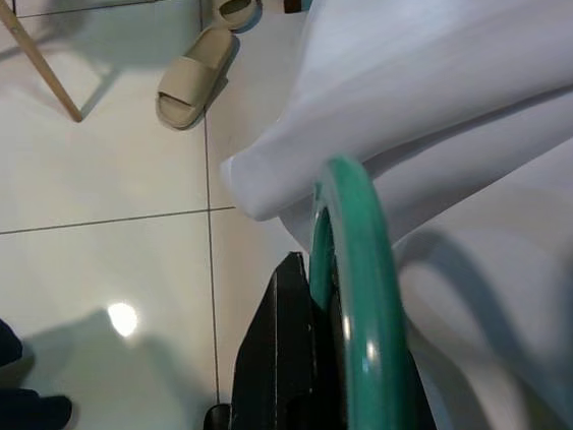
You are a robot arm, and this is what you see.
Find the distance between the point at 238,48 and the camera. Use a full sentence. The depth of the point at 238,48 is 98.7 cm.
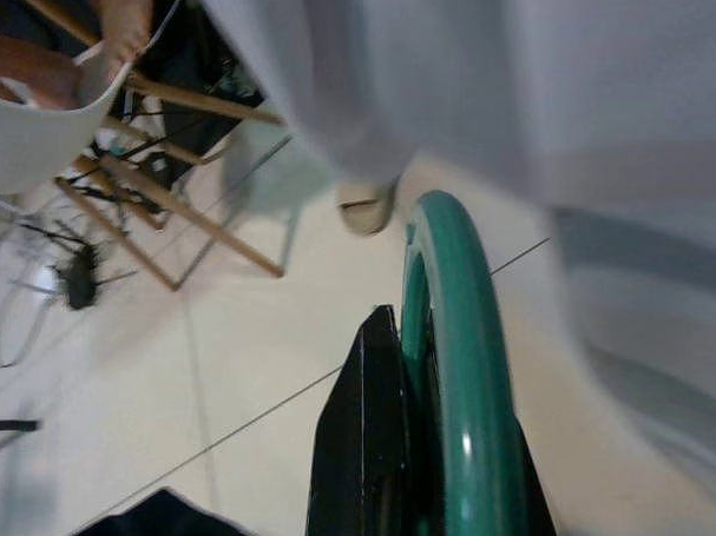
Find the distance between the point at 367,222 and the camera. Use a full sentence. The depth of the point at 367,222 is 92.4 cm.
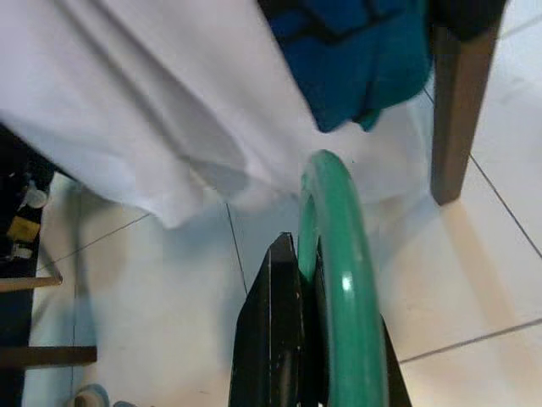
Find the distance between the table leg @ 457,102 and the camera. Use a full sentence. The depth of the table leg @ 457,102 is 37.7 cm.
